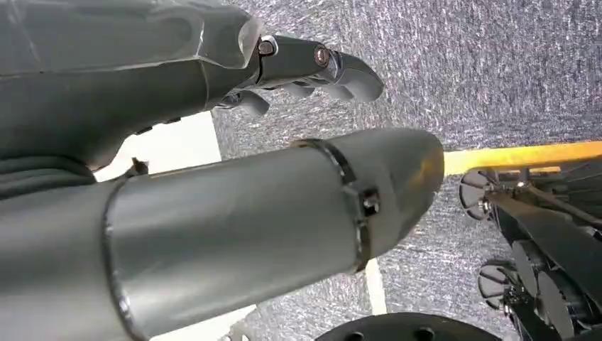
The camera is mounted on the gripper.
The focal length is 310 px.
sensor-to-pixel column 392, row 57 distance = 589 millimetres
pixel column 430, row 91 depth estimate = 554 millimetres
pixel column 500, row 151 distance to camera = 498 millimetres
